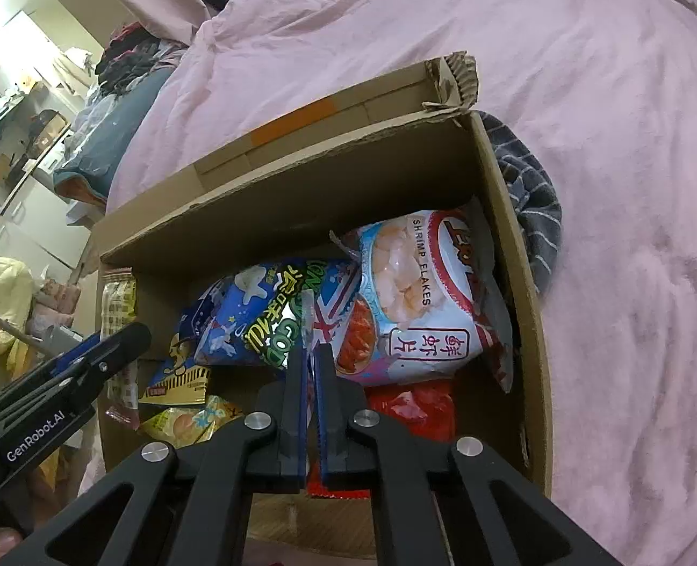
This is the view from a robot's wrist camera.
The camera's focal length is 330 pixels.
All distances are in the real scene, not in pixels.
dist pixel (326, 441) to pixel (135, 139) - 22.5 inches.
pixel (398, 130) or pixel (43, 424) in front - Pixel (43, 424).
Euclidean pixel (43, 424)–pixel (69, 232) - 107.0 inches.
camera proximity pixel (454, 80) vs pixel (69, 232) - Pixel (454, 80).
